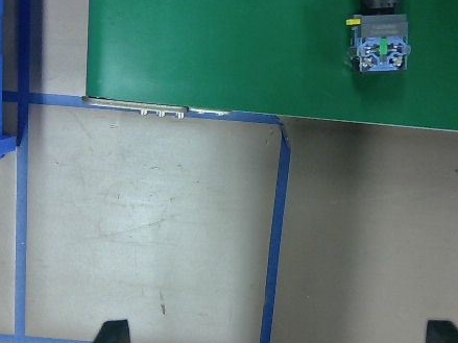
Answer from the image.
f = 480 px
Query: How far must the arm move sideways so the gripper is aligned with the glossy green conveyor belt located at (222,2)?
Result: Left: 3.1 cm
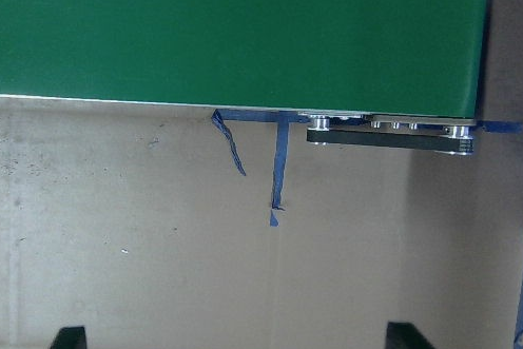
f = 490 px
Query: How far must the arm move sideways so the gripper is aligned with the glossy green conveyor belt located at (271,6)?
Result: Right: 4.3 cm
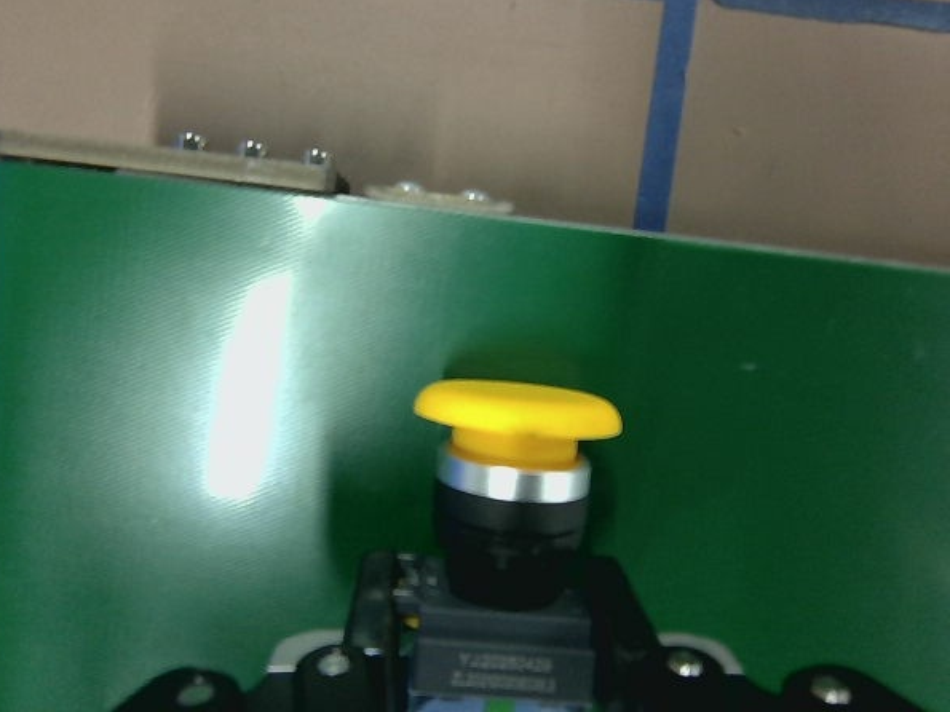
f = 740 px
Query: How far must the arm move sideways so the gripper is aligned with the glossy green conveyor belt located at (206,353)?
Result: Left: 6.6 cm
